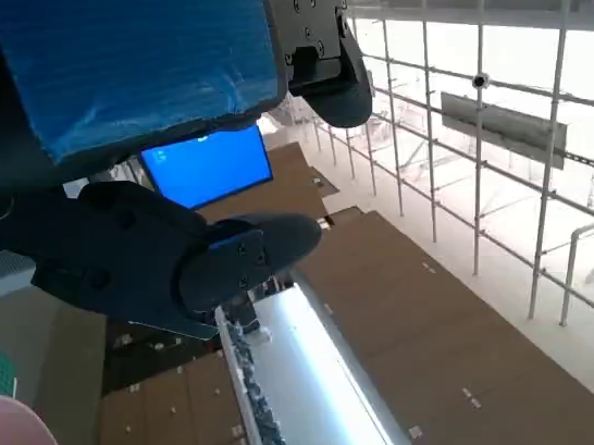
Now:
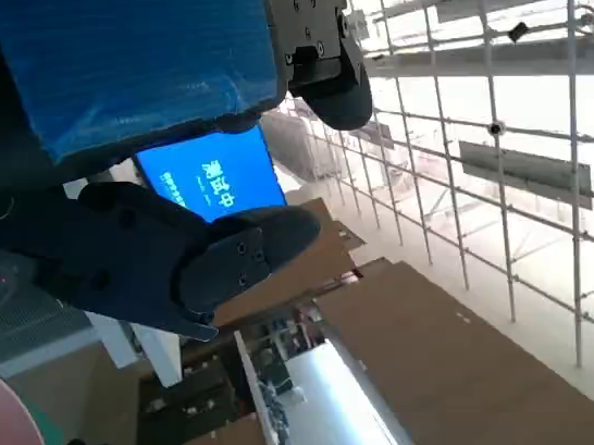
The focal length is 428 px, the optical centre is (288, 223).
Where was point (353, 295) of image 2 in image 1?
[324, 244]
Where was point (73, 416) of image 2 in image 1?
[37, 348]
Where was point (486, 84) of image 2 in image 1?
[476, 33]
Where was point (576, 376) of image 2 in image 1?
[527, 327]
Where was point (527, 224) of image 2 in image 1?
[498, 180]
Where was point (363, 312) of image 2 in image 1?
[333, 259]
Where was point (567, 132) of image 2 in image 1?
[550, 89]
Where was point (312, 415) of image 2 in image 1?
[277, 354]
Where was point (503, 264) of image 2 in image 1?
[471, 219]
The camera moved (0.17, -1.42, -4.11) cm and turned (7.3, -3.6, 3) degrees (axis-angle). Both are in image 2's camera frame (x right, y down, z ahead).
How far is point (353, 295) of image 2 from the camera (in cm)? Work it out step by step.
Match in image 1: (324, 244)
Lens distortion: small
Without the rotation = (324, 244) rotated by (-7.3, 3.6, -3) degrees = (355, 297)
Parallax in x = 355 − 353 = 2 px, too small to triangulate
Estimated depth ≈ 357.1 cm
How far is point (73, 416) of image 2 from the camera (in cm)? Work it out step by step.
Match in image 1: (37, 348)
Lens distortion: small
Without the rotation = (37, 348) rotated by (-7.3, 3.6, -3) degrees = (69, 417)
Parallax in x = 69 − 73 = -4 px, too small to triangulate
Estimated depth ≈ 203.6 cm
